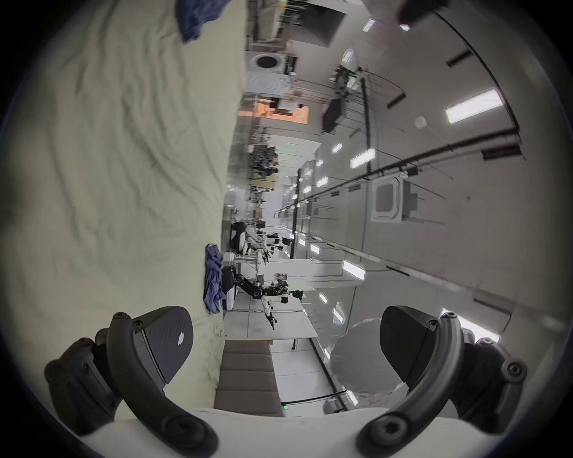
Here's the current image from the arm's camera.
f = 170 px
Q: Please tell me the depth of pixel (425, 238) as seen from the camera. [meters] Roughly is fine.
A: approx. 3.99m
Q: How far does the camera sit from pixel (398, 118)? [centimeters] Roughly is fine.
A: approx. 464cm
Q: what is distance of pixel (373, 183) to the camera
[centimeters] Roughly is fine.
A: approx. 374cm
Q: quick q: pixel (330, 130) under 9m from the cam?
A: yes
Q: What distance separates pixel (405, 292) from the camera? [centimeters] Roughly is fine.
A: approx. 437cm
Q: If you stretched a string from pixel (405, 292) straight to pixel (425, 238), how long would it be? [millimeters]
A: approx. 1844mm
